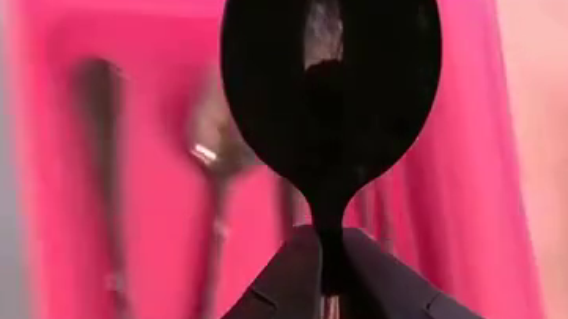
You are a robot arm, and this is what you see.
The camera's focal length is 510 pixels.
the dark metal spoon at pixel column 331, row 46 distance from viewpoint - 0.094 meters.
pixel column 129, row 187 observed depth - 0.200 meters.
the dark metal spoon at pixel column 331, row 46 to pixel column 70, row 255 straight line - 0.136 meters.
estimated 3D distance, pixel column 227, row 164 to pixel column 203, row 60 - 0.046 meters.
pixel column 203, row 60 observed depth - 0.222 meters.
lens-to-pixel column 343, row 32 distance - 0.094 meters.
farther of pixel column 70, row 255 and pixel column 227, row 164 - Pixel column 227, row 164.
